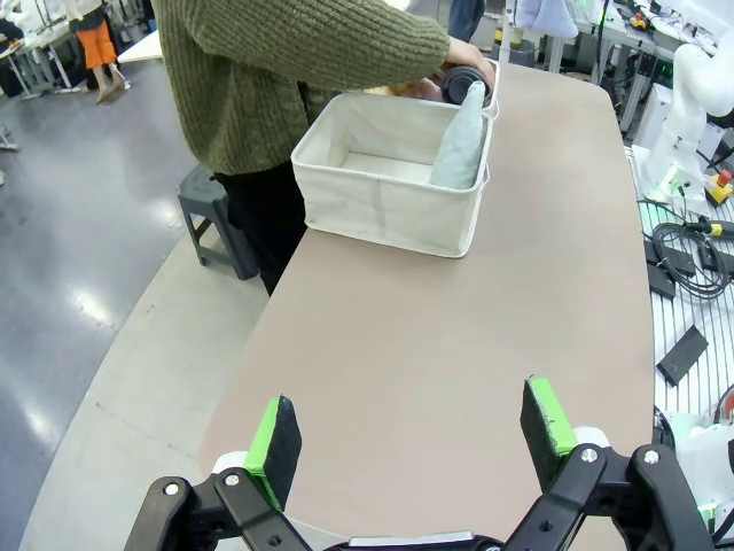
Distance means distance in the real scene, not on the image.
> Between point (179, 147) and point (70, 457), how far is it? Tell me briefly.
From point (70, 457) to point (179, 147) it is 1.92 metres.
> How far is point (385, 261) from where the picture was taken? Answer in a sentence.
From the viewpoint of this photo, point (385, 261) is 0.65 metres away.
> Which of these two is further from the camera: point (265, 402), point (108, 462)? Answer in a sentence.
Of the pair point (265, 402) and point (108, 462), the one farther out is point (108, 462).
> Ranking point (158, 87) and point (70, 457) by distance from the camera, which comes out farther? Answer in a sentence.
Of the pair point (158, 87) and point (70, 457), the one farther out is point (158, 87).
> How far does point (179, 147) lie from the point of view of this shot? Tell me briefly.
The z-distance from the camera to point (179, 147) is 2.39 metres.
